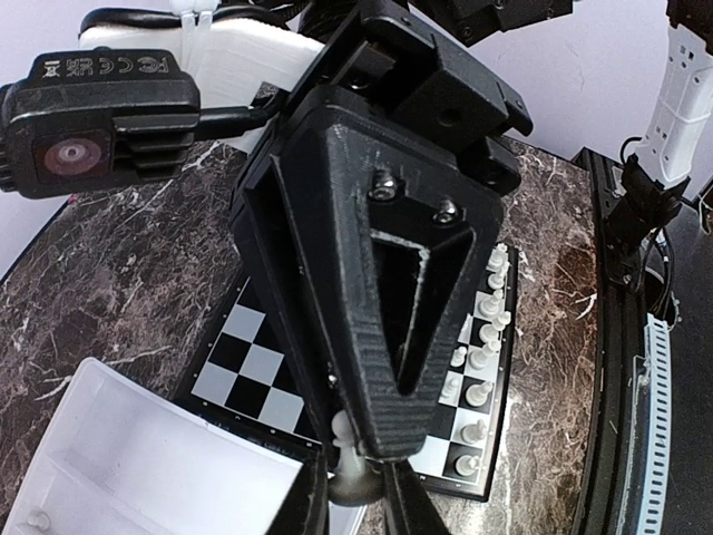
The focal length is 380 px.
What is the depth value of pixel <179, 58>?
approximately 3.3 inches
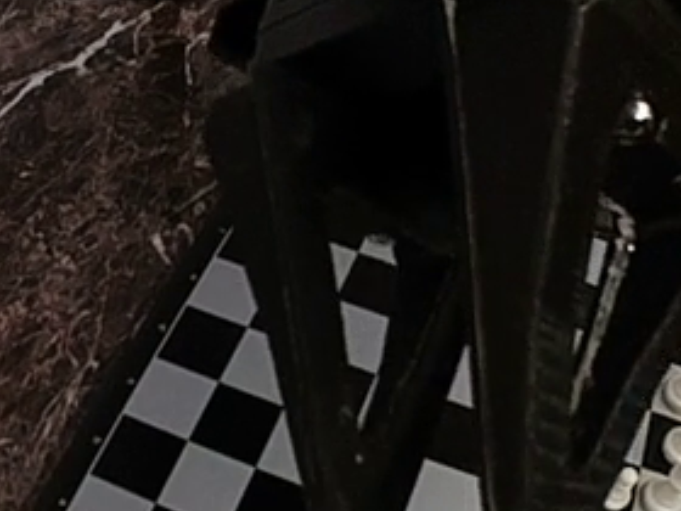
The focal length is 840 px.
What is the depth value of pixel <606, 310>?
approximately 5.2 inches
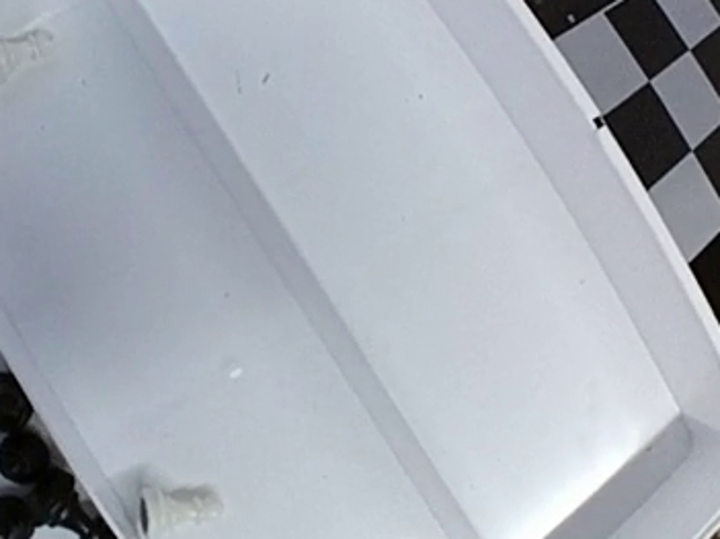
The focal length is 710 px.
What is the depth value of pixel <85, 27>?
approximately 8.1 inches
